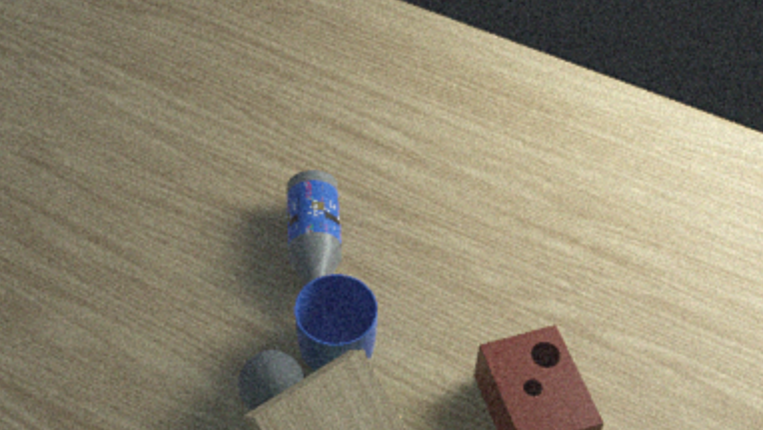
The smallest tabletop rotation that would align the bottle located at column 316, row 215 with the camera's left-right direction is 86°.
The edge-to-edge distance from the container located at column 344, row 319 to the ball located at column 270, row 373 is 2 centimetres.
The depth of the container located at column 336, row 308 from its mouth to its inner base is 6 centimetres.
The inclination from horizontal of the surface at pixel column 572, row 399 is 0°.
